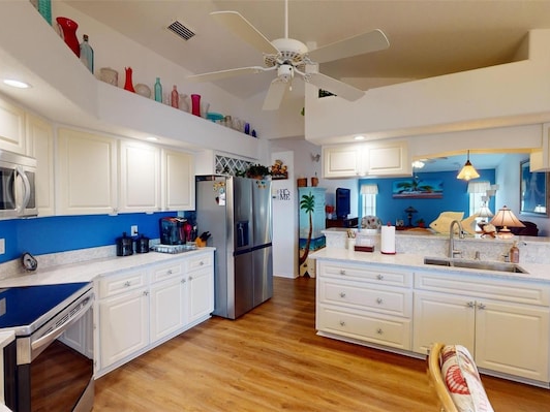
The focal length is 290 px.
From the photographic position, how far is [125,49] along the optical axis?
9.78 feet

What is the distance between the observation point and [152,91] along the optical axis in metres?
3.36

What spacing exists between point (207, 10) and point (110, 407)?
3.53 meters

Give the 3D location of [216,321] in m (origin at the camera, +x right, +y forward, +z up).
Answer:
(-0.72, 3.48, -1.41)

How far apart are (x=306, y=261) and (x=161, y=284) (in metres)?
3.38

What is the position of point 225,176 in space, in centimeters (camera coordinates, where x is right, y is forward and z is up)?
(-63, 361, 38)

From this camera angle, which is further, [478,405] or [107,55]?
[107,55]

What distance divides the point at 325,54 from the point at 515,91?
1898 millimetres

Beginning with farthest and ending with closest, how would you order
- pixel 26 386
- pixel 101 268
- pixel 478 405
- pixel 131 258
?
1. pixel 131 258
2. pixel 101 268
3. pixel 26 386
4. pixel 478 405

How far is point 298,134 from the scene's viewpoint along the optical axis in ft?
16.0

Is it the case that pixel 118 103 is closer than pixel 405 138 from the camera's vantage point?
Yes

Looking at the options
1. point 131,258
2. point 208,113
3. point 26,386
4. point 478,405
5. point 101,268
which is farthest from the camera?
point 208,113

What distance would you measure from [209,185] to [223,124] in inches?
44.4

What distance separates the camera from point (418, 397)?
7.24 feet

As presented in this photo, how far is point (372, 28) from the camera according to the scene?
2.88m

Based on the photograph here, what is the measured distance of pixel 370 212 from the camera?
8877mm

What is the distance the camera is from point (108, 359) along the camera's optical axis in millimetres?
2273

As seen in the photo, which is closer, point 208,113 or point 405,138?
point 405,138

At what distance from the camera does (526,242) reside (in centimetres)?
284

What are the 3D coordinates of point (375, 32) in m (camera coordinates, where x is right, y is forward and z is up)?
(0.52, 1.54, 0.90)

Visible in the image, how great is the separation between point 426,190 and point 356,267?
21.8 feet

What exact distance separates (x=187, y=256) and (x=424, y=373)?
245cm

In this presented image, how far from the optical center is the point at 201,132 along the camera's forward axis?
3.47 m
